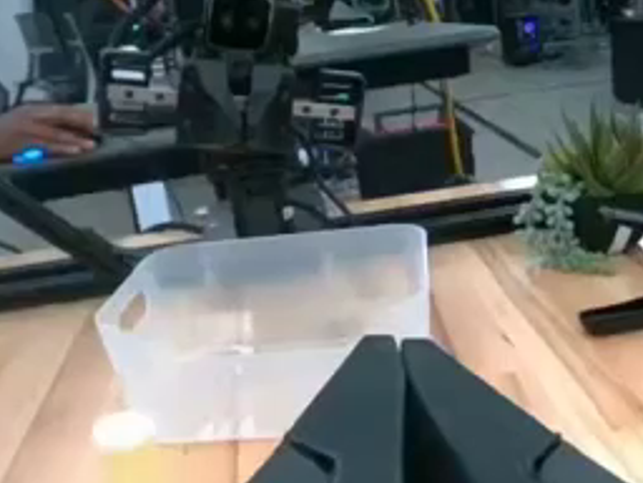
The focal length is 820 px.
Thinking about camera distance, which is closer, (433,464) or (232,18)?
(433,464)

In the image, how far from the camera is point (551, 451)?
73mm

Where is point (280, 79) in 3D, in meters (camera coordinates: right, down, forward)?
(-0.028, -0.111, 0.556)

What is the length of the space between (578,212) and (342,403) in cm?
60.5

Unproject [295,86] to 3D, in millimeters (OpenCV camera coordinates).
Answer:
(-19, -109, 575)

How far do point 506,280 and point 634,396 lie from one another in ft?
0.640

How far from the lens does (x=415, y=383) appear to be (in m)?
0.090

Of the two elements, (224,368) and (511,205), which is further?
(511,205)

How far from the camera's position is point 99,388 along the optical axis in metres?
0.572

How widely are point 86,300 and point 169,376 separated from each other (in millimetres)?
294

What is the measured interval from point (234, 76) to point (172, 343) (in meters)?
0.185

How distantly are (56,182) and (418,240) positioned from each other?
675 millimetres

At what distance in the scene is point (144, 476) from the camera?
1.510ft

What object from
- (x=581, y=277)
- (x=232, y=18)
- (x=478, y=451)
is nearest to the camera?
(x=478, y=451)

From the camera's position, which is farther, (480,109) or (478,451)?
(480,109)

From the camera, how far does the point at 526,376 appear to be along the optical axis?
0.510 metres

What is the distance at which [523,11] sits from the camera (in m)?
4.886

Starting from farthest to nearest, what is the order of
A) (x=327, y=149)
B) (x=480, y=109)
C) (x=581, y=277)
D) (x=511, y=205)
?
(x=480, y=109) > (x=511, y=205) > (x=581, y=277) > (x=327, y=149)

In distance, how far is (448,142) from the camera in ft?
10.421

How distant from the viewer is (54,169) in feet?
3.506

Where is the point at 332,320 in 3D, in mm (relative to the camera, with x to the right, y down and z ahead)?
(8, 55, 571)

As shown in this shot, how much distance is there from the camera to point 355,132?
23.13 inches

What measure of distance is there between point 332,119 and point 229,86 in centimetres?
8.0
